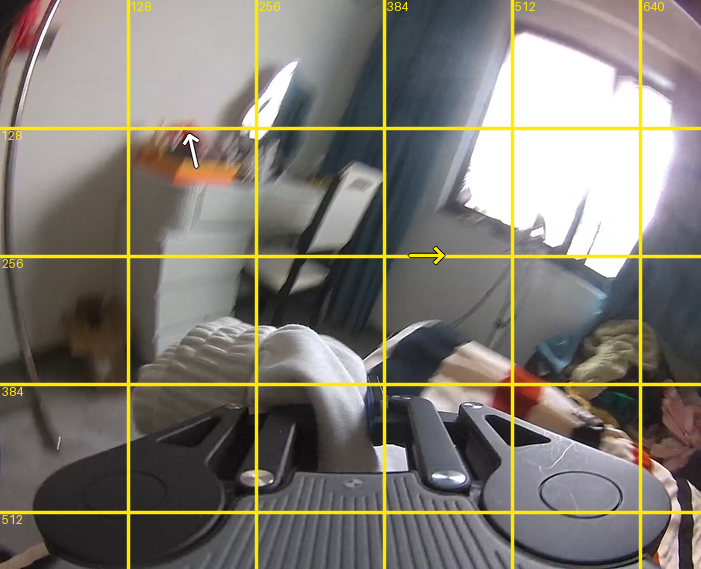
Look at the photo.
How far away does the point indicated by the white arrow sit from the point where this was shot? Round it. 3 ft
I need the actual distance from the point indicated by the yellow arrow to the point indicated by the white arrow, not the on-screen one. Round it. 5 ft
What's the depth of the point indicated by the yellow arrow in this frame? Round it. 6 ft
